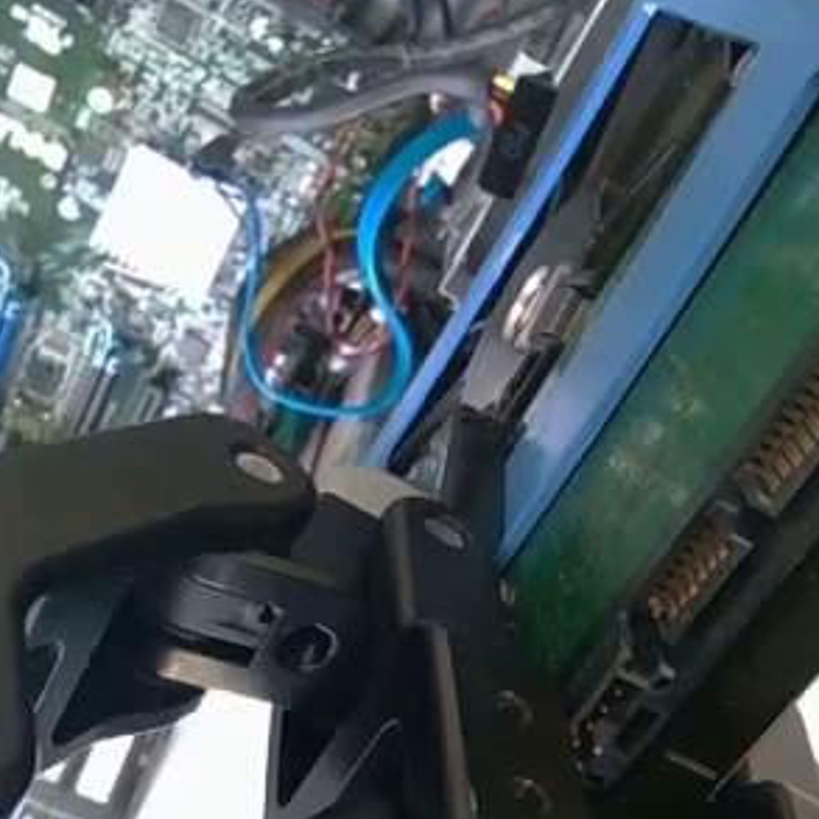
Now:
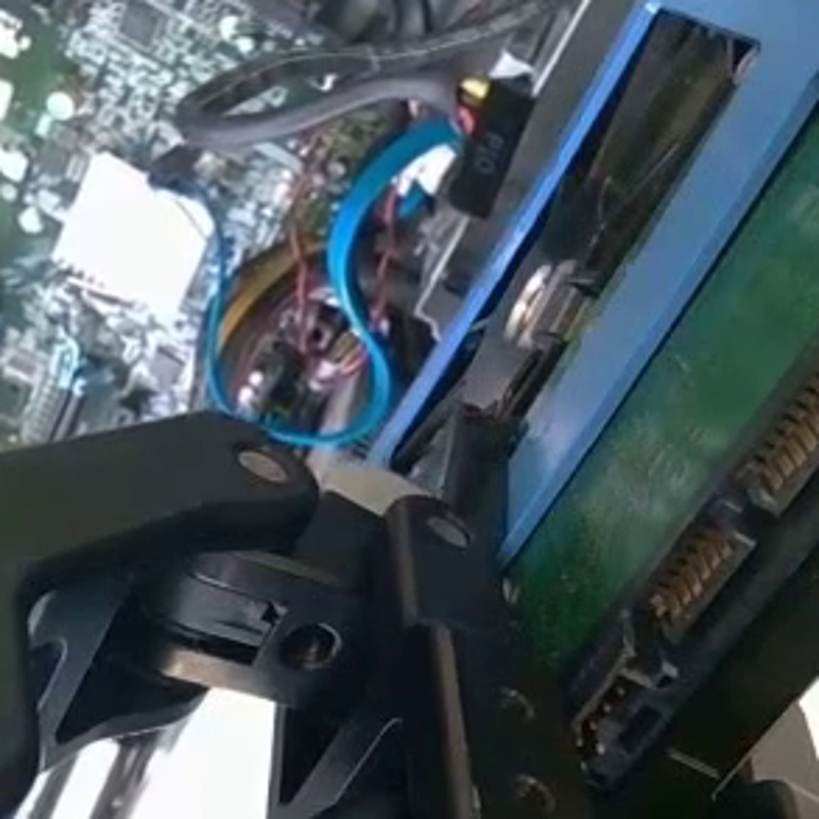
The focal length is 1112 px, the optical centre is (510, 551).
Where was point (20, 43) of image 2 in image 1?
[63, 41]
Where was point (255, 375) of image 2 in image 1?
[279, 357]
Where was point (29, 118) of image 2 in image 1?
[70, 112]
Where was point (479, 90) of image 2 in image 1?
[508, 85]
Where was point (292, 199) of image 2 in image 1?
[317, 190]
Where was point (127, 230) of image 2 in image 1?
[161, 216]
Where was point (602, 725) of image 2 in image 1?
moved
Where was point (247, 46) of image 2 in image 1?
[277, 45]
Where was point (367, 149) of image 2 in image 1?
[388, 144]
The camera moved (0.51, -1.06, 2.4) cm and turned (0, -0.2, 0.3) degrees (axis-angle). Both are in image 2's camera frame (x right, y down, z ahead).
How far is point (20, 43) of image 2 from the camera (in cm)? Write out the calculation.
In image 1: (63, 41)
Lens distortion: small
Without the rotation = (63, 41) rotated by (0, 0.2, -0.3) degrees = (65, 44)
Disparity in x = 65 - 20 = 45 px
Pixels from centre = 65 - 510 = -445 px
Depth = (focal length · move right - pixels from centre · move ahead) / disparity = (1112 · 0.51 - (-445) · 2.4) / 45 = (567.12 - (-1068)) / 45 = 1635.12 / 45 = 36.3 cm
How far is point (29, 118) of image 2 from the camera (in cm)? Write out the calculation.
In image 1: (70, 112)
Lens distortion: small
Without the rotation = (70, 112) rotated by (0, 0.2, -0.3) degrees = (72, 115)
Disparity in x = 72 - 29 = 43 px
Pixels from centre = 72 - 510 = -438 px
Depth = (focal length · move right - pixels from centre · move ahead) / disparity = (1112 · 0.51 - (-438) · 2.4) / 43 = (567.12 - (-1051.2)) / 43 = 1618.32 / 43 = 37.6 cm
